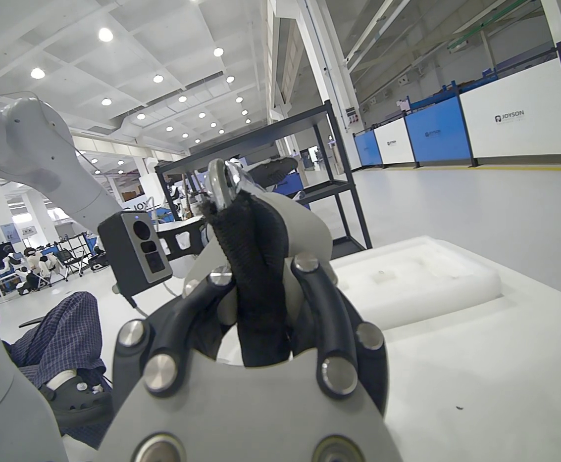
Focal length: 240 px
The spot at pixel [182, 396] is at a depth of 57 mm.
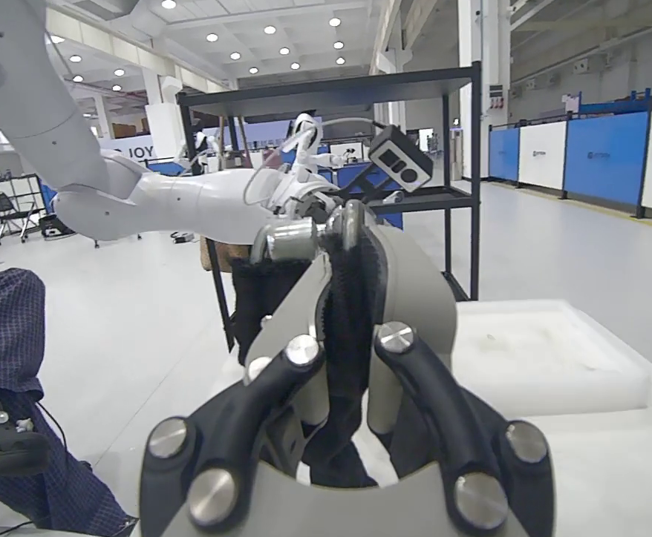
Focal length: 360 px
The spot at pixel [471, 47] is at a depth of 3481 mm.
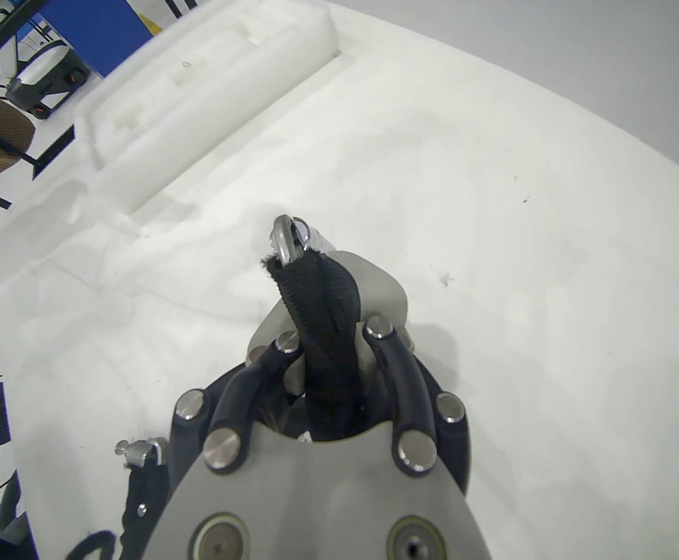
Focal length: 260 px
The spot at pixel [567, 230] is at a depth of 171 mm.
